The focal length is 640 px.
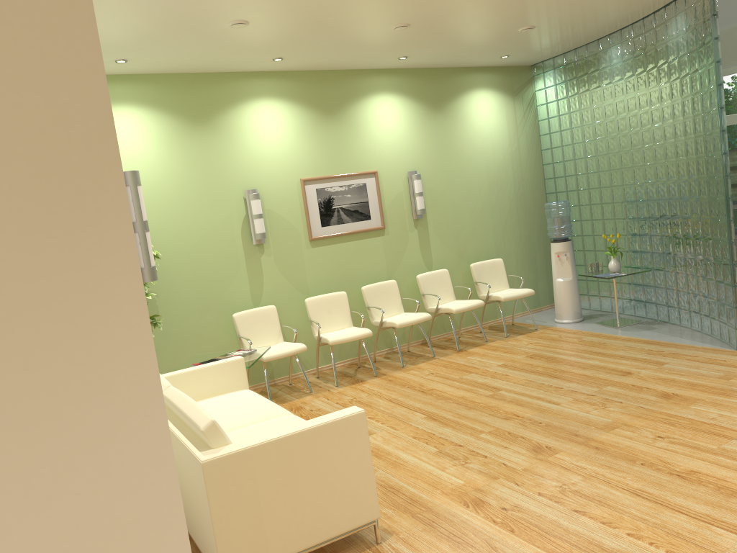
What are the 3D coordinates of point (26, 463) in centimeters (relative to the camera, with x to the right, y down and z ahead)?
(-117, 64, 218)

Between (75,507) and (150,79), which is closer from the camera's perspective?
(75,507)

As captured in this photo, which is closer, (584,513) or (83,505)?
(83,505)

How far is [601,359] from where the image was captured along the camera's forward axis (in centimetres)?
619

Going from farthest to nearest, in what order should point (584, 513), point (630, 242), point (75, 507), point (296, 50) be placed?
1. point (630, 242)
2. point (296, 50)
3. point (584, 513)
4. point (75, 507)

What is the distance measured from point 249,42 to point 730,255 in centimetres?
473

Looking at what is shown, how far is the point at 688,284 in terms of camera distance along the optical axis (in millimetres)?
6763

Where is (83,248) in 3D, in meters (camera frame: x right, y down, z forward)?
(-1.00, -0.10, 2.25)

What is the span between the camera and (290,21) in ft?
17.1

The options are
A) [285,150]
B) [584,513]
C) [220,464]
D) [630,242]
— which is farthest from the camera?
[630,242]

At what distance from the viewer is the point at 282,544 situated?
3116mm

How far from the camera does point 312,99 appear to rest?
23.3 ft

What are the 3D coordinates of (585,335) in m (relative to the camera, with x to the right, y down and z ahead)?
(2.44, 0.67, 7.19)

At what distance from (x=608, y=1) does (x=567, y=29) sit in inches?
34.8

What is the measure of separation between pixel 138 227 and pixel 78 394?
791 mm

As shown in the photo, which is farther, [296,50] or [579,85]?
[579,85]

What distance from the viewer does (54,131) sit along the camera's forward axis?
220 cm

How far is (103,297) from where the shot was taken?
229 cm

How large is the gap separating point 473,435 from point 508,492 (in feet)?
3.15

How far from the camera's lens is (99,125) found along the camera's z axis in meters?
2.27

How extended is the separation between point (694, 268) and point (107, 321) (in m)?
6.09

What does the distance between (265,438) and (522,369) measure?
3745mm

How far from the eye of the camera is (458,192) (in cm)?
815
